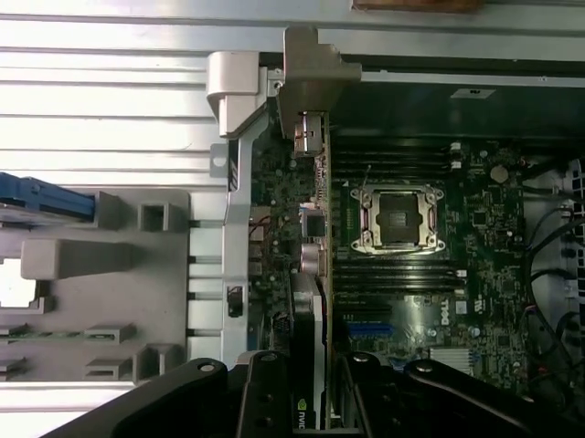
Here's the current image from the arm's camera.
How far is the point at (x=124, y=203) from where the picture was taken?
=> The depth is 0.398 m.
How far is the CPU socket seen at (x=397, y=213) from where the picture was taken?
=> The depth is 0.387 m.
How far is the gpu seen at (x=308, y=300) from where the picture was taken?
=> The depth is 0.135 m.
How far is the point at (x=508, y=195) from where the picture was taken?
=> The depth is 0.397 m.
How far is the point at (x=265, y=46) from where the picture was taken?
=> The depth is 0.419 m.
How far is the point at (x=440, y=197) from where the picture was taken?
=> The depth is 0.392 m.
